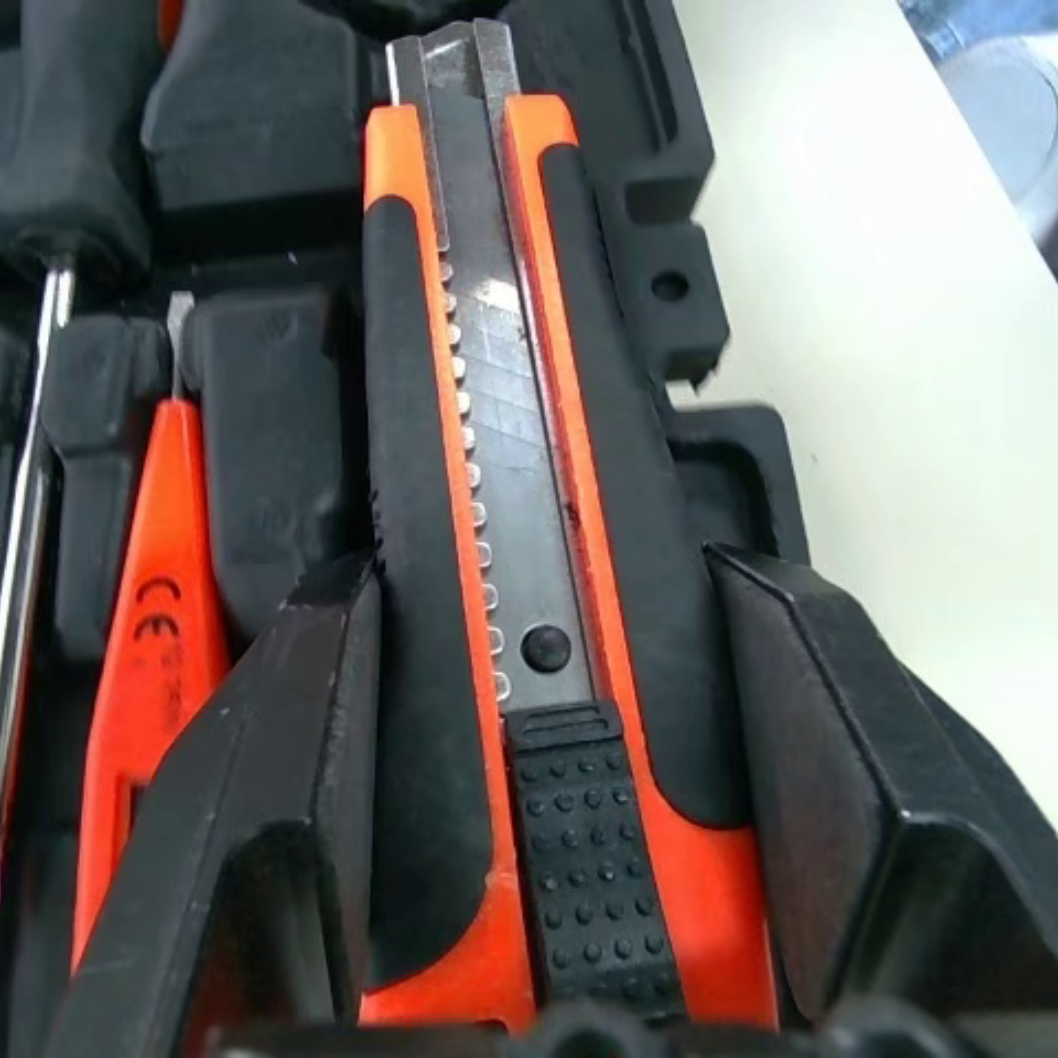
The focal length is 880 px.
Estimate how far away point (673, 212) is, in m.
0.123
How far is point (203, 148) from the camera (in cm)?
13.4
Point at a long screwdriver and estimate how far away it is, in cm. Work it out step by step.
Pixel: (168, 655)
Opposite edges: (112, 627), (225, 648)
Size in pixels = √((225 - 112)² + (648 - 627)²) = 115 px
Real size ≈ 1.4 cm
Distance from the camera = focal length × real size / size in pixels = 880 × 1.4 / 115 = 10.7 cm
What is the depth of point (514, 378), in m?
0.101
